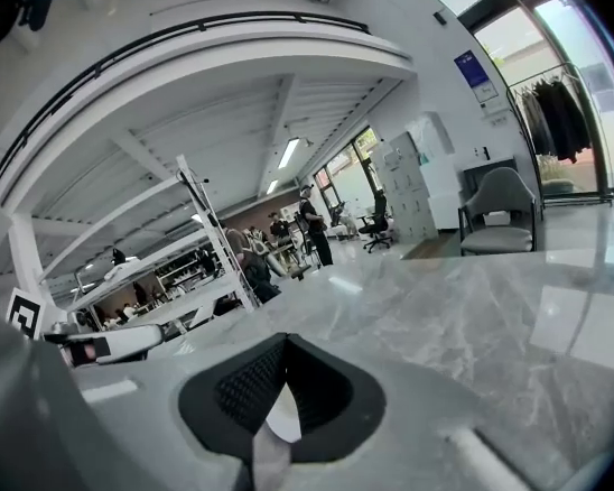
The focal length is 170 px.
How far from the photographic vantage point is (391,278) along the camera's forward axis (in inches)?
15.93

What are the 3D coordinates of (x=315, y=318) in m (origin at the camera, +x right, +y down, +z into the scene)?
(0.022, 0.175, 0.385)

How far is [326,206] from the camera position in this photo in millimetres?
5016

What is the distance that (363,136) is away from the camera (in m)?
3.537

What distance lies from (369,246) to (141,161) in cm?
432.6

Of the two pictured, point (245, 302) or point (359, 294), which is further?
point (245, 302)

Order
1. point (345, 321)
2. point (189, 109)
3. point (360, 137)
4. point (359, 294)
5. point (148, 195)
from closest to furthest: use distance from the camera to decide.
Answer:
point (345, 321), point (359, 294), point (148, 195), point (189, 109), point (360, 137)

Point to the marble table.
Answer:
[461, 305]

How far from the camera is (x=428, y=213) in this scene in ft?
8.064

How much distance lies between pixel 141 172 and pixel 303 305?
295.9 centimetres

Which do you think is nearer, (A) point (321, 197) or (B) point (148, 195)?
(B) point (148, 195)

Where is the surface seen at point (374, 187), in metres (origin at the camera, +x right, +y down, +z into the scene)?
(1.689, -1.429, 4.017)

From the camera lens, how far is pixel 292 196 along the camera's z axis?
4720 millimetres

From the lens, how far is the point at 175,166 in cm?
213.7

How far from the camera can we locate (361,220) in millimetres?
4102

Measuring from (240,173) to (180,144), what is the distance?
6.505 ft

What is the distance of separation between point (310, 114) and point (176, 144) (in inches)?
89.68

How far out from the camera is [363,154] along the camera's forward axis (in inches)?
150.43
